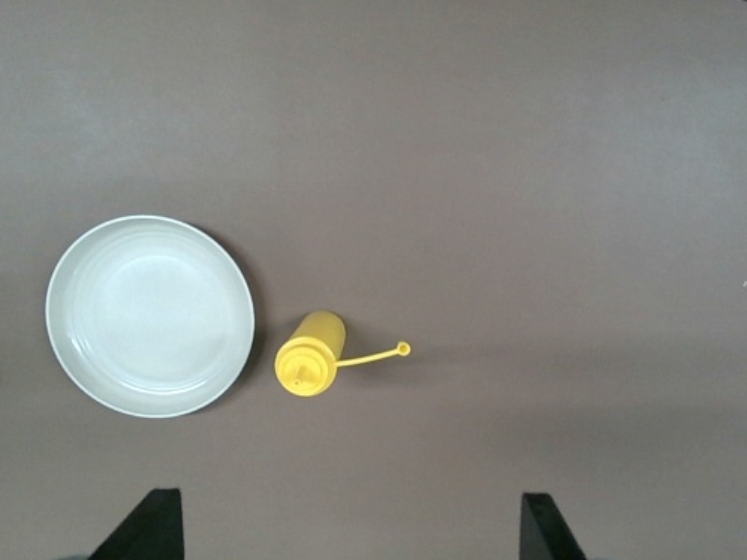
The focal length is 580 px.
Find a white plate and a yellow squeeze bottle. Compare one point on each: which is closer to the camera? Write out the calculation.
White plate: at (148, 309), depth ≈ 57.3 cm
Yellow squeeze bottle: at (306, 361), depth ≈ 43.7 cm
Depths: 43.7 < 57.3
Closer: yellow squeeze bottle
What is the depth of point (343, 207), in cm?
57.1
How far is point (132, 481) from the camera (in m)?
0.603
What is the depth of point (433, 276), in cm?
58.3
